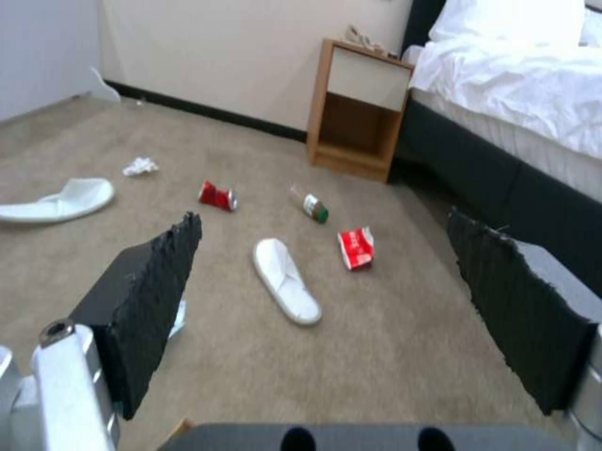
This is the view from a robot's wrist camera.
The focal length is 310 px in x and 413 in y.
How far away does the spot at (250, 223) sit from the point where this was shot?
95.7 cm

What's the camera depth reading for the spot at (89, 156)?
103.3 cm

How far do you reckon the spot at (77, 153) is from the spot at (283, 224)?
72.1 cm

